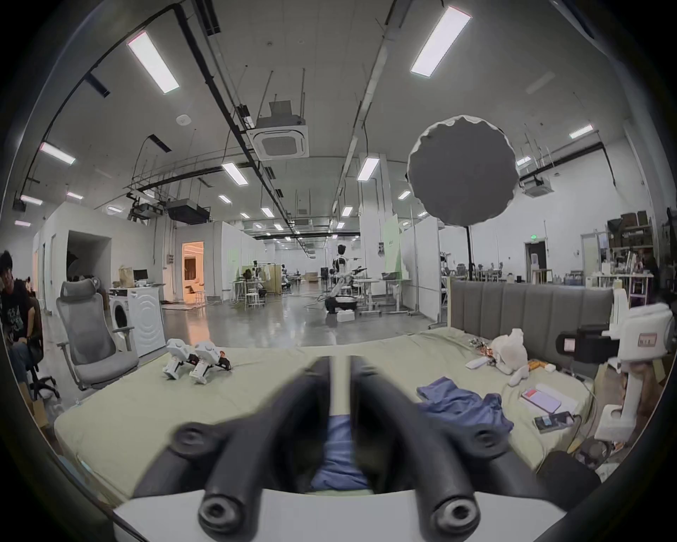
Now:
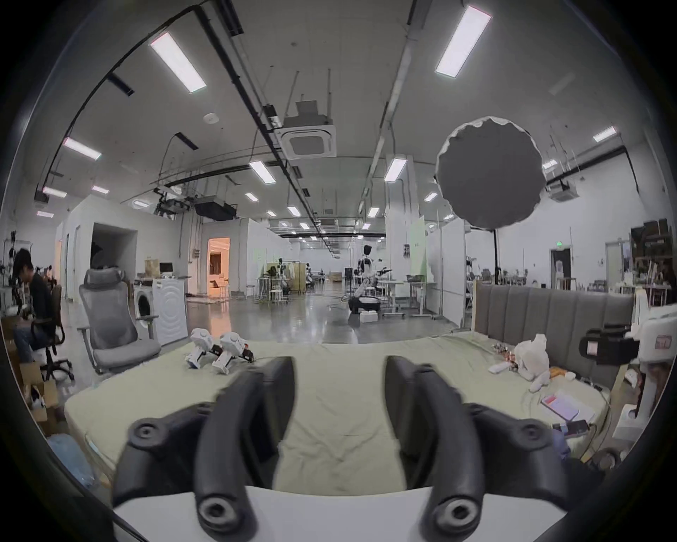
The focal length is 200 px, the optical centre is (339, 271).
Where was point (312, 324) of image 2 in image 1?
[291, 326]
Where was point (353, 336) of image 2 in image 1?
[331, 336]
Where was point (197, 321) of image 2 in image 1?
[175, 328]
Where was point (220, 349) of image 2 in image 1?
[197, 359]
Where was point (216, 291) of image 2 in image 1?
[192, 297]
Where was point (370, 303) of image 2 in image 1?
[347, 302]
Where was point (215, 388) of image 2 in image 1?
[194, 398]
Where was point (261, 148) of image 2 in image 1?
[234, 149]
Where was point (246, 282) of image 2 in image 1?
[222, 286]
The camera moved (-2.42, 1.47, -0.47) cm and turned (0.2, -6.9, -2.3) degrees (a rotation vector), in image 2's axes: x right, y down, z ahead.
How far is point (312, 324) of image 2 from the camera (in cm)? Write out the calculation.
Same point in image 1: (291, 326)
Lens distortion: small
With the camera's turn undone = (291, 326) rotated by (-0.2, 6.9, 2.3) degrees = (314, 324)
Shift in x = 314 − 312 = 2 px, too small to triangulate
Depth ≈ 359.6 cm
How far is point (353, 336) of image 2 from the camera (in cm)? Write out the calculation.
Same point in image 1: (331, 336)
Lens distortion: small
With the camera's turn undone = (331, 336) rotated by (-0.2, 6.9, 2.3) degrees = (352, 337)
Shift in x = 352 − 353 = -1 px, too small to triangulate
Depth ≈ 290.3 cm
